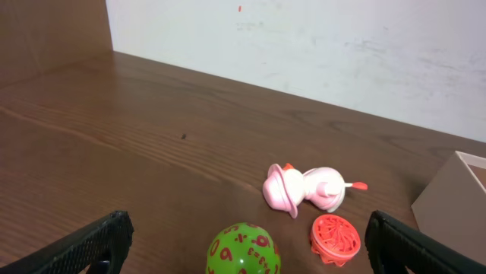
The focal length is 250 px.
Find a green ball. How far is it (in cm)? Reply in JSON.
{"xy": [244, 253], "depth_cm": 19.2}
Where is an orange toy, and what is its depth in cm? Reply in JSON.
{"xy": [335, 237], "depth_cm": 26.5}
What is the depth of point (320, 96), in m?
0.595
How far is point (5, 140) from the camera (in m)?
0.346
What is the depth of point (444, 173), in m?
0.307
